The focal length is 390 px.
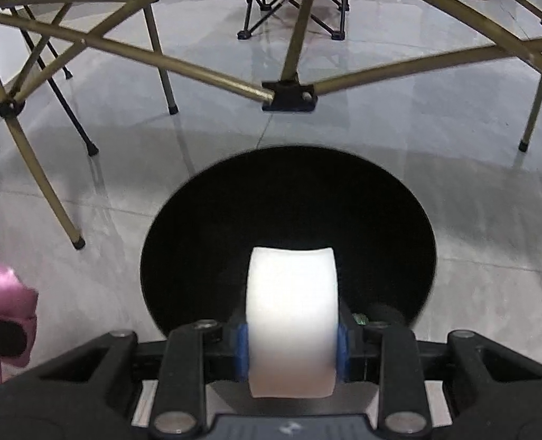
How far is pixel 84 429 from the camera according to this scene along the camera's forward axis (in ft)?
0.17

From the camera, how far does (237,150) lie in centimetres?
78.5

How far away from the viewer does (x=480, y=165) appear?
69.2 centimetres

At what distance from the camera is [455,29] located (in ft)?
3.84

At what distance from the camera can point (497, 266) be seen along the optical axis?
1.774 feet

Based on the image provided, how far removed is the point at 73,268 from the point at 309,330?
0.63 metres

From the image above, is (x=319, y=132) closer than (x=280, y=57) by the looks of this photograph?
Yes

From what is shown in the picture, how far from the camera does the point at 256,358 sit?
0.363ft

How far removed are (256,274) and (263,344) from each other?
0.075 feet

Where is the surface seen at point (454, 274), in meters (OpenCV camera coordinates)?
(0.274, 0.082, 0.543)

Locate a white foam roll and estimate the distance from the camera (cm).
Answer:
(291, 319), 11.1 cm

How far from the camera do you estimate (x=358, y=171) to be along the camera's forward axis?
1.090 feet

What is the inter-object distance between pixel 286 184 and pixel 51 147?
79.7 centimetres

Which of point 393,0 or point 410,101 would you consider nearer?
point 410,101

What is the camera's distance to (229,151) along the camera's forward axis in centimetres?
78.5

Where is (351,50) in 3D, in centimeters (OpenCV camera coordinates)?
(23.2, -50.1, 106.7)

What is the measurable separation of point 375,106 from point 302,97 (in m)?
0.58

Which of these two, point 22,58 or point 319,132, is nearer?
point 319,132
